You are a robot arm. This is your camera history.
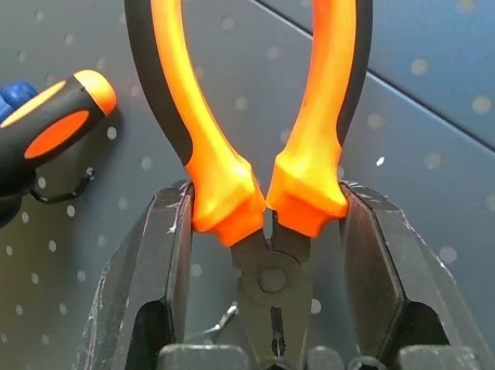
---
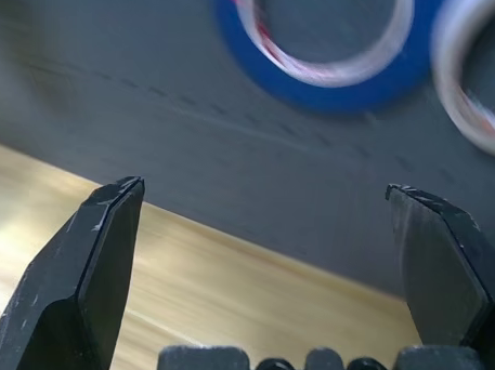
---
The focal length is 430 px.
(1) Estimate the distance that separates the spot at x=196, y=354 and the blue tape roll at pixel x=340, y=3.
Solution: about 179 mm
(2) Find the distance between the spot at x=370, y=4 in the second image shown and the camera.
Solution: about 191 mm
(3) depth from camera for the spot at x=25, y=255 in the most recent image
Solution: about 371 mm
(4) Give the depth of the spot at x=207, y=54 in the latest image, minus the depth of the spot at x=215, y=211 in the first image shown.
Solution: 144 mm
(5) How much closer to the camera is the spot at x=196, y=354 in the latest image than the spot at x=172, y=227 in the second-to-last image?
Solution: 32 mm
